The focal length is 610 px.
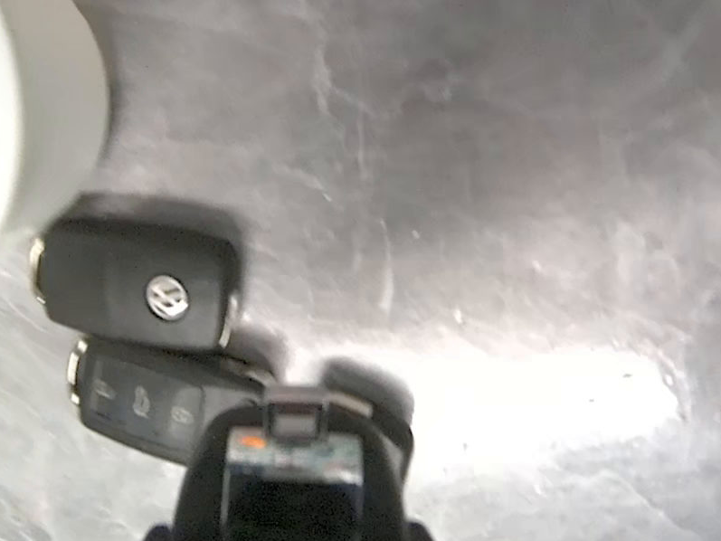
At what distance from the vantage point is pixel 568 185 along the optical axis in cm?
17.4

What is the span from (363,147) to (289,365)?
0.220 ft

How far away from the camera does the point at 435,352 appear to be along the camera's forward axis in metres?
0.188

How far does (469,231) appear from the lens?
179 mm

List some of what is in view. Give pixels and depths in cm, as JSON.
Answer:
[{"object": "black badged fob", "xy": [138, 286], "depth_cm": 17.4}, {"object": "black three-button fob", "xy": [126, 404], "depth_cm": 18.2}]

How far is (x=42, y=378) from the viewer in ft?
0.661

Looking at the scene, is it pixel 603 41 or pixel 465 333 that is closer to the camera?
pixel 603 41

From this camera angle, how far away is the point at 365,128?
17.4 cm

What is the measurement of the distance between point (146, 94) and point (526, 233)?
0.117m

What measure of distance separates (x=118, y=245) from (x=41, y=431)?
0.081m

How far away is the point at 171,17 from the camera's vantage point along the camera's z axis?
17.0cm

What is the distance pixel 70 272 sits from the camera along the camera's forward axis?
17.5 cm

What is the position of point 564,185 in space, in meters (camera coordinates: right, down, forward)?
(0.053, -0.022, 0.175)

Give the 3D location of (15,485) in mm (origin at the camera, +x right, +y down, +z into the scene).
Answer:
(-127, 73, 213)

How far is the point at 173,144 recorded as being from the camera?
0.179 meters

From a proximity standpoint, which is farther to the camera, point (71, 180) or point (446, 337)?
point (446, 337)

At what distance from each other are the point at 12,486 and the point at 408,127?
0.604 feet
